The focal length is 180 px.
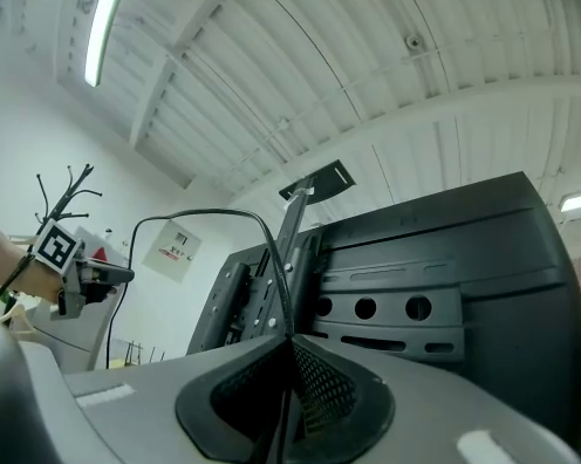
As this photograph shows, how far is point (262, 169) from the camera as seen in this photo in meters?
1.98

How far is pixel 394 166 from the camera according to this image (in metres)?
1.53

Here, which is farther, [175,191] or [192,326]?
[175,191]

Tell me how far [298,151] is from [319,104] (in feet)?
1.65

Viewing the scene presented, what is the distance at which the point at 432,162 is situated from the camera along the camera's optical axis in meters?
1.34

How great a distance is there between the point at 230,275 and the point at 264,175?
1814 millimetres

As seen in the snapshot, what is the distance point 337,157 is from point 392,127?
50.7cm

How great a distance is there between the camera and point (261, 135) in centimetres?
162.6

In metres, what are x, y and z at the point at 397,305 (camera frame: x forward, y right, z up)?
(0.182, 0.130, -0.086)

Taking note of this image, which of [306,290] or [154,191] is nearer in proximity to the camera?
[306,290]

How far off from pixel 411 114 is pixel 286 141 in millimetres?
1087

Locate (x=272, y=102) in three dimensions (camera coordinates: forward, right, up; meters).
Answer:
(1.351, -0.150, 1.110)

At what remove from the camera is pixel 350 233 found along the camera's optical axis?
1.418 feet

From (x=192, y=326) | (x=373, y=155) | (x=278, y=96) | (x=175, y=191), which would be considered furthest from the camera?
(x=175, y=191)

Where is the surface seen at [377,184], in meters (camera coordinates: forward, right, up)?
(1.740, 0.910, 0.509)

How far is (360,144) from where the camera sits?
52.10 inches

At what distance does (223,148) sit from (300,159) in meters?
0.90

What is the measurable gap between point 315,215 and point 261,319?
7.039 feet

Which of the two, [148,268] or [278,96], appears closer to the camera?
[278,96]

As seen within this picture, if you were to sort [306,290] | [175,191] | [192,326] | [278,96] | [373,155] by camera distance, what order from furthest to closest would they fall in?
[175,191] → [192,326] → [373,155] → [278,96] → [306,290]

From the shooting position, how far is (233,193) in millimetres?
2447

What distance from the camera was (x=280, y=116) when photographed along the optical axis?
144.2 cm

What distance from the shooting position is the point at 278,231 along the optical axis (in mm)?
2952
